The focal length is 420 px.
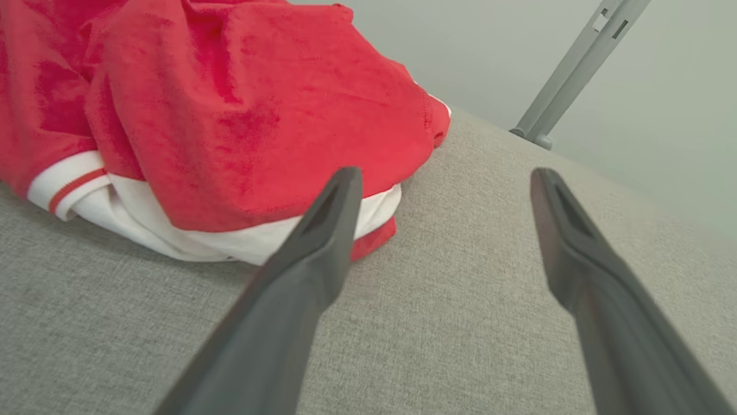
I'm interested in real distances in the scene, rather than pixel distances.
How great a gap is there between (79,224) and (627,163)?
89.8cm

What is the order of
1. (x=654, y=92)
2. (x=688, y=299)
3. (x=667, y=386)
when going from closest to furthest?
(x=667, y=386) → (x=688, y=299) → (x=654, y=92)

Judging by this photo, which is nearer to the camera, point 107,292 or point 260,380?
point 260,380

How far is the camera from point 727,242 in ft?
1.596

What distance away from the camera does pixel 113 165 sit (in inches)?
7.56

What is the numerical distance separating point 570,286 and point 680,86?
84.1 cm

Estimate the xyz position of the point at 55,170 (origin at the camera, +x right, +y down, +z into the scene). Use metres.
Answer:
(-0.125, -0.016, 0.185)

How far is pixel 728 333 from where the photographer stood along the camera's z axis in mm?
327

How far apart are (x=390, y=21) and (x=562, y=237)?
2.297 ft

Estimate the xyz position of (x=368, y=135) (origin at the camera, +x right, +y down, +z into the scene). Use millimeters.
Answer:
(0, -42, 244)

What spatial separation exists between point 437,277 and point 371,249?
4.5 cm

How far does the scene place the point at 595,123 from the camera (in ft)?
2.500

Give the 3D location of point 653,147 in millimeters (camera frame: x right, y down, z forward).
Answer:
(576, -118, 768)

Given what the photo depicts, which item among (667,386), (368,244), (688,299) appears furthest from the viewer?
(688,299)

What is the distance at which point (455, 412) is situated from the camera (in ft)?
0.691

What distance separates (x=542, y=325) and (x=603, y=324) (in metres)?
0.216

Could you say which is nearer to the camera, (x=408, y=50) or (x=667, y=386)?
(x=667, y=386)

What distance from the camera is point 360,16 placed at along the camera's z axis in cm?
69.8

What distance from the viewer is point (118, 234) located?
0.214 metres

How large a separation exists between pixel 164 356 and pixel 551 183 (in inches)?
6.72

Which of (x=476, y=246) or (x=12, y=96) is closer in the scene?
(x=12, y=96)

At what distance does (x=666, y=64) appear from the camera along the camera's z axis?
25.96 inches

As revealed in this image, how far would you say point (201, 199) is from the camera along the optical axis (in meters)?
0.181
